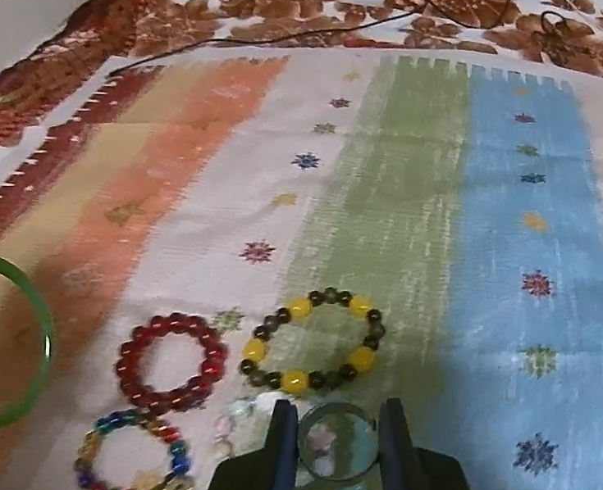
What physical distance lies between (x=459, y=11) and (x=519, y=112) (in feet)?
1.037

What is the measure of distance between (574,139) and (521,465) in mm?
335

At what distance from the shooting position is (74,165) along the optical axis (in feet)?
1.635

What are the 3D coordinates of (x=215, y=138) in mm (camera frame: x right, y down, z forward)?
(-85, -106, 487)

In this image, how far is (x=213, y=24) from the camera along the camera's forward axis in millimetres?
757

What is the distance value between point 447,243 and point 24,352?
0.307m

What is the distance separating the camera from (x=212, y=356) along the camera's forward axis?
293 millimetres

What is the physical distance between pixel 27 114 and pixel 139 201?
1.175ft

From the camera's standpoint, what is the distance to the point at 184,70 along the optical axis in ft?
2.099

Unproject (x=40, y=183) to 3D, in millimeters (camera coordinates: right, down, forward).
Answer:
(-278, -70, 485)

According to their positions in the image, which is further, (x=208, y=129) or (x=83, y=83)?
(x=83, y=83)

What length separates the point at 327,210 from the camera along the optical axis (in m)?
0.382

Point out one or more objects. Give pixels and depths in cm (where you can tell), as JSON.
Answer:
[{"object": "striped cloth", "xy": [530, 275], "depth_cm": 30.6}, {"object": "clear bead bracelet", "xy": [337, 447]}]

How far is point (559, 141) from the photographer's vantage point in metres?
0.424

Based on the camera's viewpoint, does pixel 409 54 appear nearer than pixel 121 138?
No

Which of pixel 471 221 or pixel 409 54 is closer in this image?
pixel 471 221

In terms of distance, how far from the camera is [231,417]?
0.850ft

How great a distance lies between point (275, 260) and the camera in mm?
349
